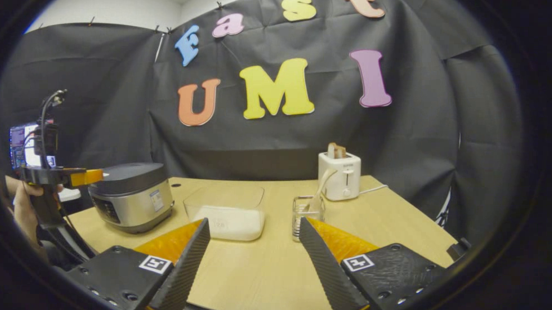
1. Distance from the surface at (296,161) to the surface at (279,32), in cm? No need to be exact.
~80 centimetres
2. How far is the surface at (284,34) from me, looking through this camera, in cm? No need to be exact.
~79 centimetres
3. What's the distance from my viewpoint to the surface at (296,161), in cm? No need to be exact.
~88 centimetres
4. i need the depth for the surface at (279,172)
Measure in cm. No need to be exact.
~92 centimetres
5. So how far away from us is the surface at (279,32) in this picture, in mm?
~795 millimetres
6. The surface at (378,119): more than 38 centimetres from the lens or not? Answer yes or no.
yes
